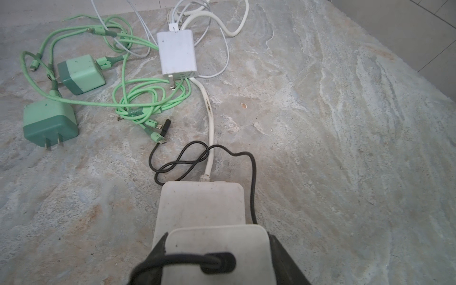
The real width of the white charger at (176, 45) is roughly 2 in.
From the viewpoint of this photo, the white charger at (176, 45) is 9 in away.
